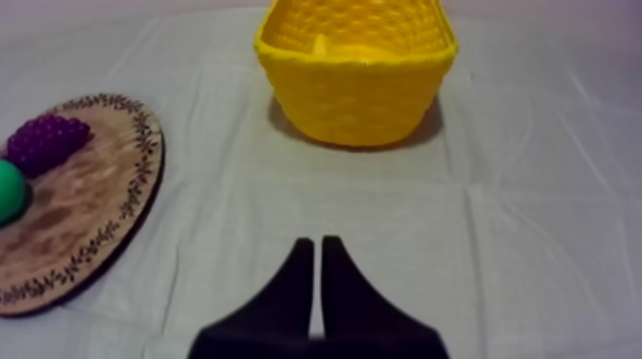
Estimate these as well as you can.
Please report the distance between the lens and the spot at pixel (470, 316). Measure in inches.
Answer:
About 10 inches
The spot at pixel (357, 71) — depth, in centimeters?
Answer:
About 27 centimeters
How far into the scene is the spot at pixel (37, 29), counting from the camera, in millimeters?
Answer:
About 594 millimeters
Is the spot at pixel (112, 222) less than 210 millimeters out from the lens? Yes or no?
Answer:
No
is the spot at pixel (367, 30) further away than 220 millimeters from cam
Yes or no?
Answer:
Yes
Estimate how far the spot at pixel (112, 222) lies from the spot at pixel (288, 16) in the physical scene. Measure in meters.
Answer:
About 0.29 meters
